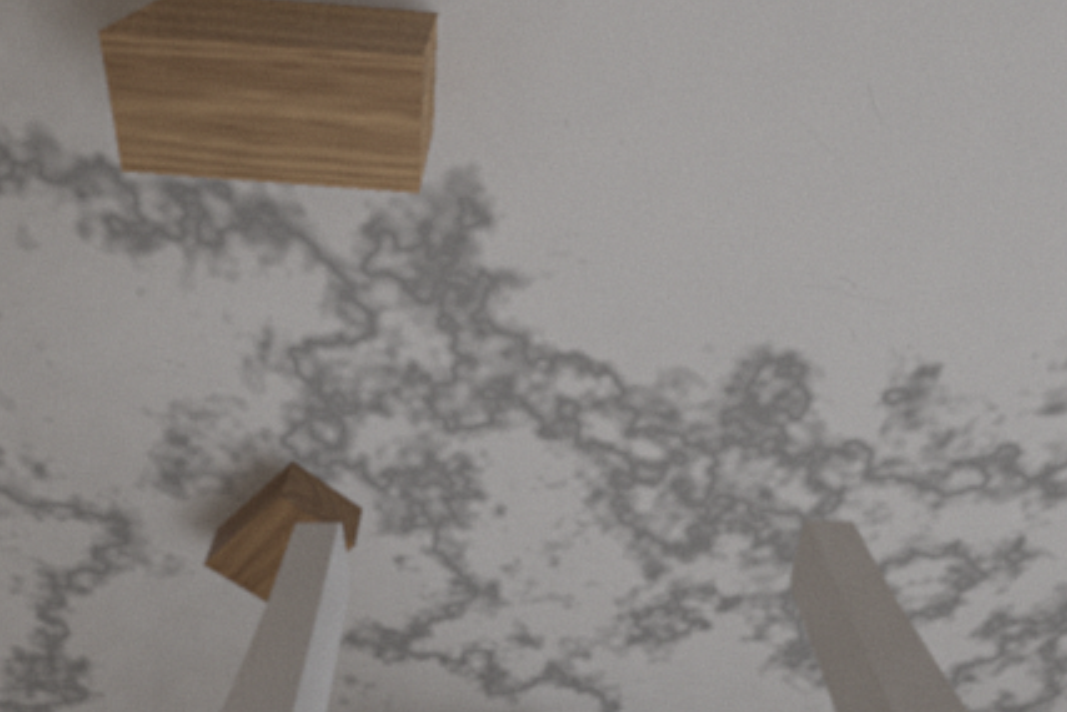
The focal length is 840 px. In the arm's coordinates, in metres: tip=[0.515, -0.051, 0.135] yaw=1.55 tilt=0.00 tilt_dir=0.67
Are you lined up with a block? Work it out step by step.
Block: pixel (273, 91)
Where the gripper would land: (540, 215)
Gap right in the picture ≈ -0.063 m
Gap up in the picture ≈ 0.053 m
Picture right, in the arm's axes = (cos(yaw), sin(yaw)) = (cos(1.55), sin(1.55)) = (0.021, 1.000)
Picture up, in the arm's axes = (-sin(yaw), cos(yaw)) = (-1.000, 0.021)
Move = gap right × picture right + gap up × picture up = -0.063 × (0.021, 1.000) + 0.053 × (-1.000, 0.021) = (-0.054, -0.062) m
Target = tip + move = (0.515, -0.051) + (-0.054, -0.062) = (0.461, -0.113) m
Length of the move = √((-0.054)² + (-0.062)²) = 0.082 m
Lined up (within 0.02 m)? 0.082 ≥ 0.02, so no
